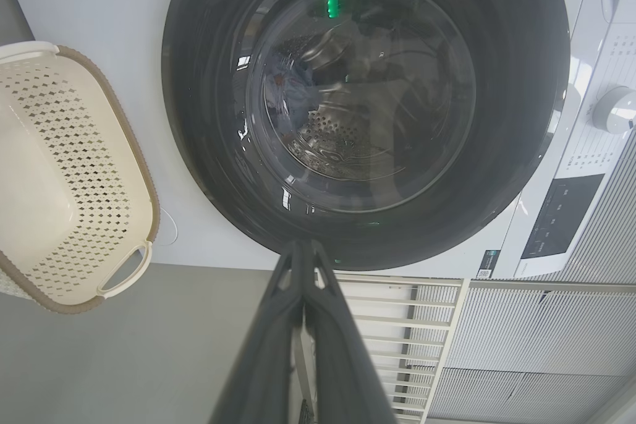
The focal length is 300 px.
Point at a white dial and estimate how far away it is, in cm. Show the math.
Position in the image: (620, 107)
Opposite edges: (609, 132), (629, 88)
Apparent span = √((629 - 609)² + (132 - 88)²) = 48 px
True span ≈ 5.1 cm
Depth = focal length · true span / apparent span = 300 · 5.1 / 48 = 31.9 cm
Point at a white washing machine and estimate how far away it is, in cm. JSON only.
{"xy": [180, 38], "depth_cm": 33.5}
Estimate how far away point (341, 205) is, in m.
0.455
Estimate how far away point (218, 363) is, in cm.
94.3
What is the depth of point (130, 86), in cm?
40.7
